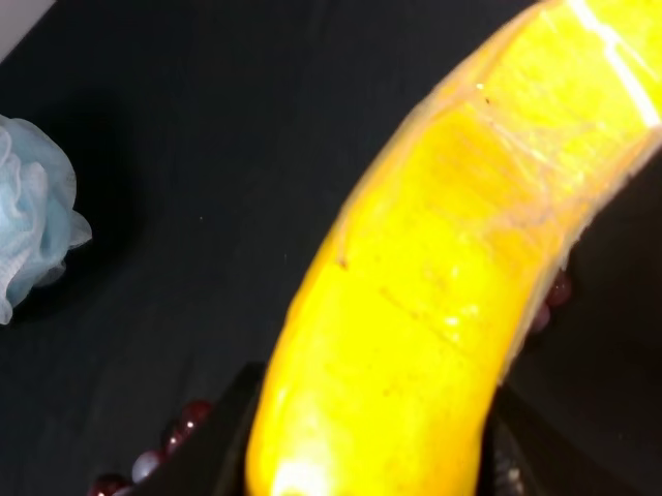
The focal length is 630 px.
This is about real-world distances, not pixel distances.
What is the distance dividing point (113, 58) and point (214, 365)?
0.643ft

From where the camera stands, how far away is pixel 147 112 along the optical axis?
35.6 centimetres

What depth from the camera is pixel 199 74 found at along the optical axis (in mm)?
361

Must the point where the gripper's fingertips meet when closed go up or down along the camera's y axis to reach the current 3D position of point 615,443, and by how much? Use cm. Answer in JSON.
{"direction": "down", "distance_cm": 5.6}

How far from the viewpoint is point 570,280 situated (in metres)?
0.30

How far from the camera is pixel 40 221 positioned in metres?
0.29

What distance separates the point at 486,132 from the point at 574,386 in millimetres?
239

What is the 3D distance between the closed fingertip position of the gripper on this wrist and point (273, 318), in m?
0.19

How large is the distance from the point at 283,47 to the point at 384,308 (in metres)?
0.31

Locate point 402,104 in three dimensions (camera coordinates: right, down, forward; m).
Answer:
(0.036, -0.080, 0.340)

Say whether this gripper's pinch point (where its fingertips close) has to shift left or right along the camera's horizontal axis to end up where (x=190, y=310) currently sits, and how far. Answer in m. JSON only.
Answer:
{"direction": "left", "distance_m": 0.077}

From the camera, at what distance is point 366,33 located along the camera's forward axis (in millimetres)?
360

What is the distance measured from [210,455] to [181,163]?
285 millimetres

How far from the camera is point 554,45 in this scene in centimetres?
8.9

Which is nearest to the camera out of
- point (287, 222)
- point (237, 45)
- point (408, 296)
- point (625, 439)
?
point (408, 296)

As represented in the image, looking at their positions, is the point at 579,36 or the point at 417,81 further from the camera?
the point at 417,81

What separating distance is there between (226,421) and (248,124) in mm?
281

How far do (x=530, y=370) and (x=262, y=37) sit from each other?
0.23 m

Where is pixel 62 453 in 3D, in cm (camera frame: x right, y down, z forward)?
(-13.1, 9.6, 30.3)

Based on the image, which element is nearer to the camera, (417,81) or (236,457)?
(236,457)

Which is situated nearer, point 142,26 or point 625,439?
point 625,439

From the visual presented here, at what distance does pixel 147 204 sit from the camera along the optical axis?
0.34 metres

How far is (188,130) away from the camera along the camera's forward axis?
0.35m

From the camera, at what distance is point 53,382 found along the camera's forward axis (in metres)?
0.31

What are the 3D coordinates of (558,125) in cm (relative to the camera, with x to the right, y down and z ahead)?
(3.0, -1.7, 8.6)

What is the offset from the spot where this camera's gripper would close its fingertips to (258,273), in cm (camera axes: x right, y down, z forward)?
(-4.3, -1.9, 19.2)

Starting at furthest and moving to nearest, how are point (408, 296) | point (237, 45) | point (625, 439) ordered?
point (237, 45)
point (625, 439)
point (408, 296)
